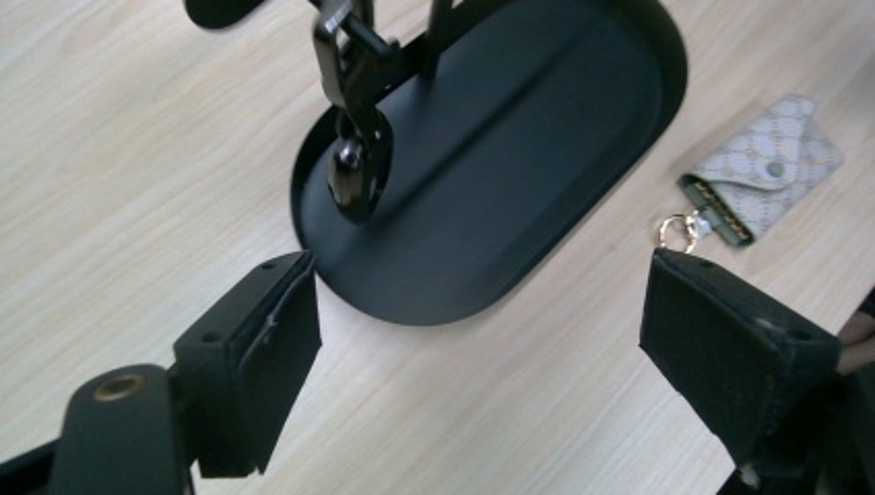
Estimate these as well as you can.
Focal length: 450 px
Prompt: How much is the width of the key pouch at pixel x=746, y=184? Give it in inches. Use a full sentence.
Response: Side to side, the width of the key pouch at pixel x=746, y=184 is about 2.3 in.

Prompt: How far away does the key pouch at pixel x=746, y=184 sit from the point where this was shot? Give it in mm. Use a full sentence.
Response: The distance from the camera to the key pouch at pixel x=746, y=184 is 290 mm.

